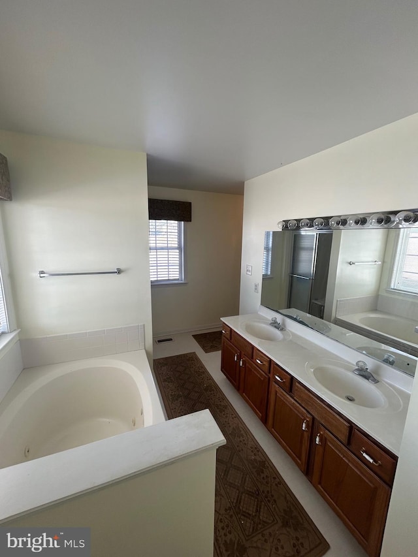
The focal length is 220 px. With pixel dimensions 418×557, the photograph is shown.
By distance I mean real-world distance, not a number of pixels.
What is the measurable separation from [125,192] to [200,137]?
85 cm

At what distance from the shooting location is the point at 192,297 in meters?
3.95

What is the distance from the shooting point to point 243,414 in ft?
7.02

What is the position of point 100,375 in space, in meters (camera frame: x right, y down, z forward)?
(-0.99, 0.88, 2.01)

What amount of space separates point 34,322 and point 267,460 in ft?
7.24

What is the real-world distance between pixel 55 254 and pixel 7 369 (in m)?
0.94

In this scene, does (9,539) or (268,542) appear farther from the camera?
(268,542)

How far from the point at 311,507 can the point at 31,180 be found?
3.05 metres

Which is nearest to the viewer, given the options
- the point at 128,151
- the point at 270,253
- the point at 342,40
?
the point at 342,40

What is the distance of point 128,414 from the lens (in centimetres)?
189

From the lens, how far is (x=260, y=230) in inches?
104

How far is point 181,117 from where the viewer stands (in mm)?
1379

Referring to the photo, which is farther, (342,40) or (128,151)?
(128,151)

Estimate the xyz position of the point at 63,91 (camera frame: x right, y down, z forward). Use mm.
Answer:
(-761, -974, 1152)

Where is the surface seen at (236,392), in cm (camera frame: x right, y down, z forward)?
(30, 127, 245)

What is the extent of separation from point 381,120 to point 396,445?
1.73m

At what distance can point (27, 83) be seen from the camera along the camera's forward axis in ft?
3.58

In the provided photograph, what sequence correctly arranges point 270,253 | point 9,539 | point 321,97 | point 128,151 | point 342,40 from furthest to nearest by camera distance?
1. point 270,253
2. point 128,151
3. point 321,97
4. point 342,40
5. point 9,539

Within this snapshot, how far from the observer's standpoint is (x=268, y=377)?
1822 mm

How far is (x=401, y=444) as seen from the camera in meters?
0.94

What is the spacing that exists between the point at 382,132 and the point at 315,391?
5.51ft

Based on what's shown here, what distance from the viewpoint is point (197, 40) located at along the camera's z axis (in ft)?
2.72

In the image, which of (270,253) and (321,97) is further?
(270,253)
